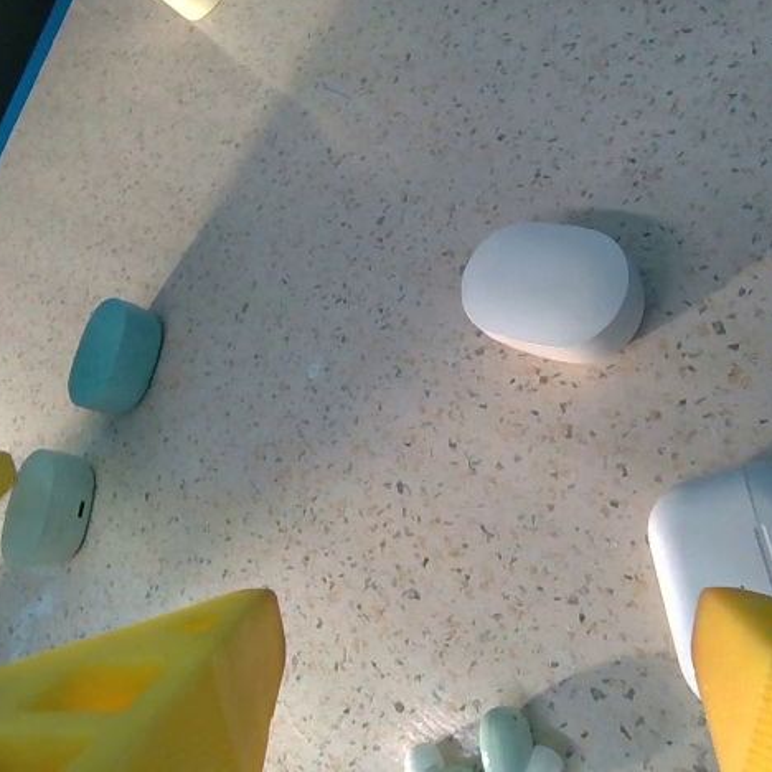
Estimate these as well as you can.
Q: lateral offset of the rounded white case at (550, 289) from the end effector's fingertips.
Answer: Looks like 20 millimetres right.
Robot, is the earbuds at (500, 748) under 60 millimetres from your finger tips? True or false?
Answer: false
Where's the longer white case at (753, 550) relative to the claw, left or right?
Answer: Right, judging by the image.
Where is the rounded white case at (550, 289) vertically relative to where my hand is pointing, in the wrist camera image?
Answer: Move 10 millimetres up.
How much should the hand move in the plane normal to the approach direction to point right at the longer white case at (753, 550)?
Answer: The gripper should go 65 millimetres right and 32 millimetres down.
